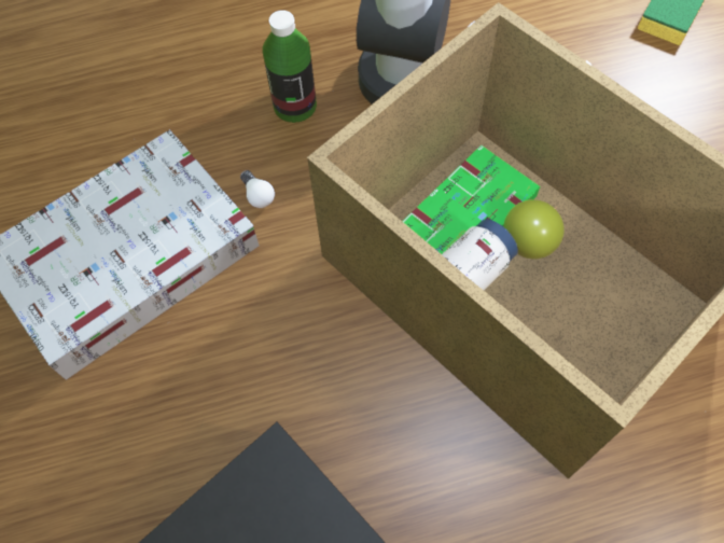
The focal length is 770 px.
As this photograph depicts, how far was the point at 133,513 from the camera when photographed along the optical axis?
2.787 feet

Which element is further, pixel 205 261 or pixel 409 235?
pixel 205 261

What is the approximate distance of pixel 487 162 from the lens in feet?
3.322

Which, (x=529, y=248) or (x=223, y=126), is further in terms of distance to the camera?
(x=223, y=126)

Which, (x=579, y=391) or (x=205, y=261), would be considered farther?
(x=205, y=261)

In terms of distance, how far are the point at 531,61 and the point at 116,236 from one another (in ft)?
1.767

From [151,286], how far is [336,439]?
284mm

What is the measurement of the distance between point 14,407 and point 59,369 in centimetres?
7.6

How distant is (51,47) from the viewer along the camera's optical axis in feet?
3.784

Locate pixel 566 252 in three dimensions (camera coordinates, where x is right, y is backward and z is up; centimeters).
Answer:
(26.1, -97.8, 2.4)

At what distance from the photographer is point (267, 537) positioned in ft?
2.520

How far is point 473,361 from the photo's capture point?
0.828 meters

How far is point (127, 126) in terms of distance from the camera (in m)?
1.085

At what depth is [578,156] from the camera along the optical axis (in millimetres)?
937

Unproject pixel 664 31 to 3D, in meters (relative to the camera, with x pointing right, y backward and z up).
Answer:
(0.443, -1.121, 0.351)

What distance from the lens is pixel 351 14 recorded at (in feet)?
3.839

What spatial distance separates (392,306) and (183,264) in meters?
0.257
